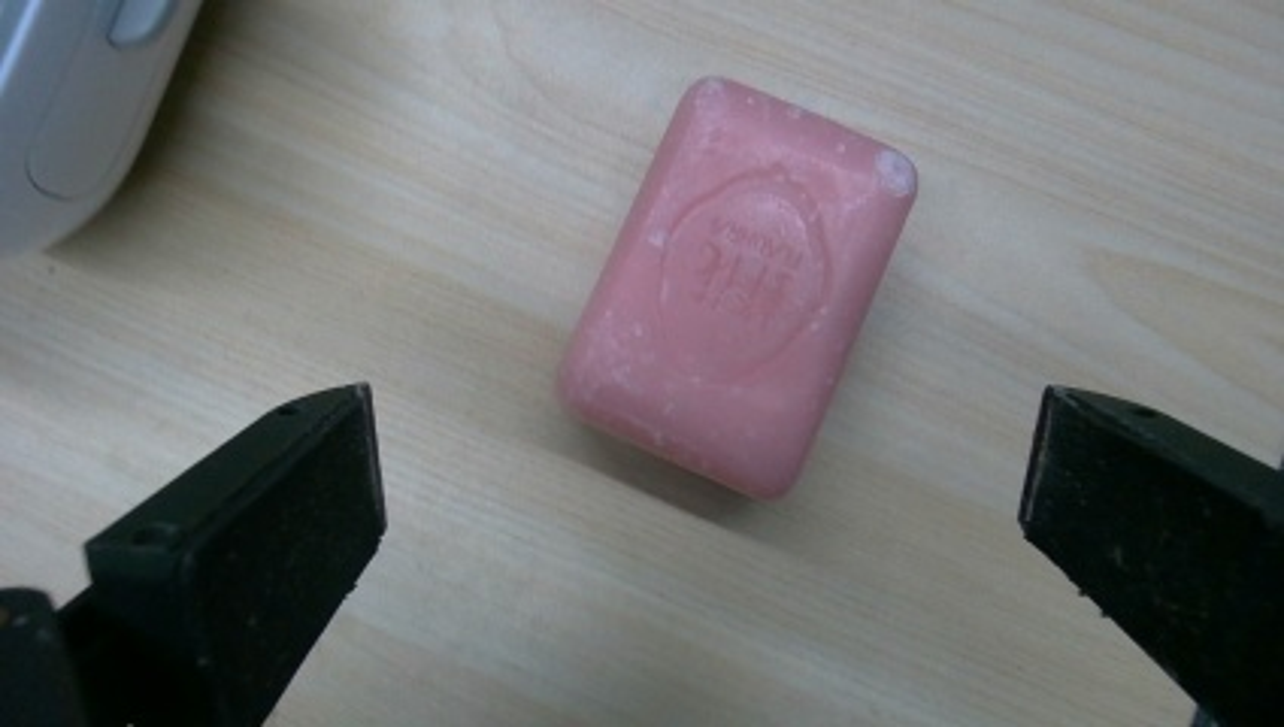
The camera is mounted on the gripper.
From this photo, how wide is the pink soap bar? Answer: My estimate is 5.2 centimetres.
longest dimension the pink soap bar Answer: It's about 7.5 centimetres long.
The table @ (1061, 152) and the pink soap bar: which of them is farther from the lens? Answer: The table is farther.
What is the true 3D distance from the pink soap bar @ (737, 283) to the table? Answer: I'd say 9.6 centimetres.
